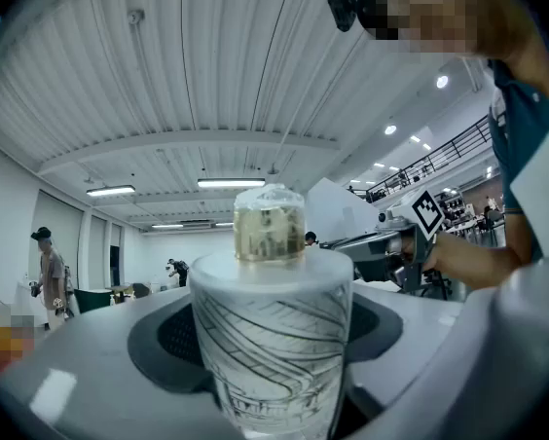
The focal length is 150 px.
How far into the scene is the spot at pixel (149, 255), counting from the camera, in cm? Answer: 469 cm
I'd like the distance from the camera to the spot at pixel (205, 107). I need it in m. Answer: 1.33 m
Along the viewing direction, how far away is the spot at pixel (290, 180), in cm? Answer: 352 cm
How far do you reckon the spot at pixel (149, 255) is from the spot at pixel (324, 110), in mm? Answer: 6980 mm
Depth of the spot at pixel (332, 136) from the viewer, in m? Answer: 2.12 m
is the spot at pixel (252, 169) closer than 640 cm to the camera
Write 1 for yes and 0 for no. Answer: 1
